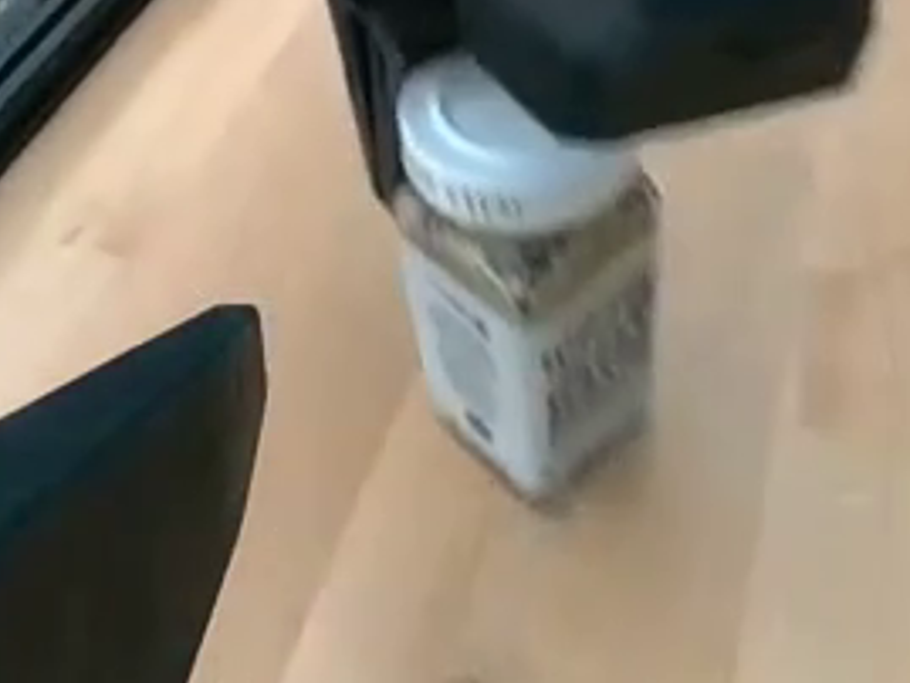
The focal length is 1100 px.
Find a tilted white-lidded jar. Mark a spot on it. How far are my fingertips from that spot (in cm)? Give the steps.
Where the fingertips would meet: pixel (604, 372), depth ~ 11.0 cm
Tilted white-lidded jar: pixel (529, 312), depth ~ 21.3 cm
Forward = object depth - fingertip depth = 21.3 - 11.0 = 10.3 cm
Right of the fingertips ~ -0.5 cm
Down from the fingertips ~ 0.7 cm
Total distance = sqrt(forward**2 + right**2 + down**2) = sqrt(10.3**2 + (-0.5)**2 + 0.7**2) = 10.3 cm
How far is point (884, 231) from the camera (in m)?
0.31
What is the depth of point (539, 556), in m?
0.25
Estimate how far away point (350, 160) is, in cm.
34.7
